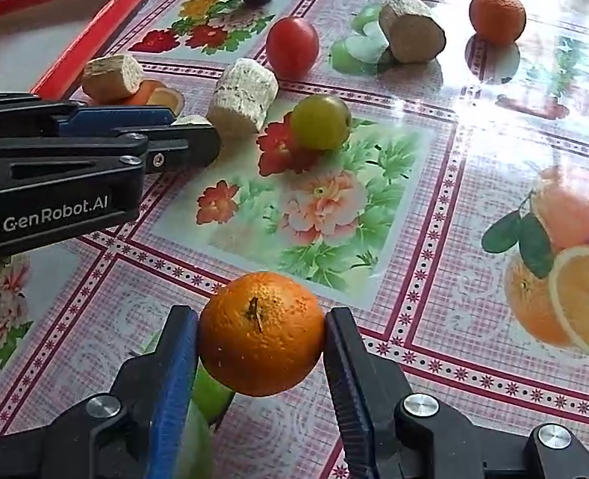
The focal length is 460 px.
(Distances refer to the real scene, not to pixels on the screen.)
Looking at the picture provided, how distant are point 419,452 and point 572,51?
266 millimetres

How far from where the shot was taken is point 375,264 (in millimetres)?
173

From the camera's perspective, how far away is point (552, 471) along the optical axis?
60 millimetres

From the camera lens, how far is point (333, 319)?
112mm

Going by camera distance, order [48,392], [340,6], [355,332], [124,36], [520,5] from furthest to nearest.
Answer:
[124,36]
[340,6]
[520,5]
[48,392]
[355,332]

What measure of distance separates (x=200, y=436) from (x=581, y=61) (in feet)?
0.92

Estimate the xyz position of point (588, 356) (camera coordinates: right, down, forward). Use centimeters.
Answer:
(10.6, 4.4, 13.8)

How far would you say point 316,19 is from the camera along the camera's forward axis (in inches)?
11.07

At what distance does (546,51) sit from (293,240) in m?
0.20

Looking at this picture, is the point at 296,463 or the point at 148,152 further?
the point at 148,152

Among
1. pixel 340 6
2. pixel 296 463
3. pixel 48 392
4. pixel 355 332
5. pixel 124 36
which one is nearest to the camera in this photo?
pixel 355 332

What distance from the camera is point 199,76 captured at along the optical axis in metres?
0.26

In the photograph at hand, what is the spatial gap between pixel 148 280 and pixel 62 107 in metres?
0.08

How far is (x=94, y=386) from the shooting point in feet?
0.51

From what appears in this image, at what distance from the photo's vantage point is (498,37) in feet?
0.77

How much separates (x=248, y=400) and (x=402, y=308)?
63 millimetres

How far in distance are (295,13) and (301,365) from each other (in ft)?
0.84

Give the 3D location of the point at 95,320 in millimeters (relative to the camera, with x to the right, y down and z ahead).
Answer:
(-80, 34, 174)

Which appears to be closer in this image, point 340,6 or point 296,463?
point 296,463

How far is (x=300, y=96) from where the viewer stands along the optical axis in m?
0.24

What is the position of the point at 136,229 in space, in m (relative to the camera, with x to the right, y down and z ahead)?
(-0.070, -0.004, 0.196)

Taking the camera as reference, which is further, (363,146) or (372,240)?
(363,146)

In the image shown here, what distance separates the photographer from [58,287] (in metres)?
0.18
